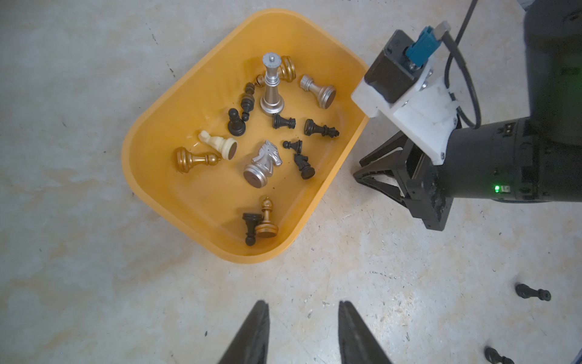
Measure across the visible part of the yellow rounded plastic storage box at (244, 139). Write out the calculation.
True size ≈ 24.3 cm
Endpoints: (179, 229), (324, 31)
Apparent size = √((324 − 179)² + (229 − 31)²) = 245 px
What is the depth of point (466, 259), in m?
0.27
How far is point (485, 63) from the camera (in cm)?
37.5
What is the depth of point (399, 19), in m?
0.36
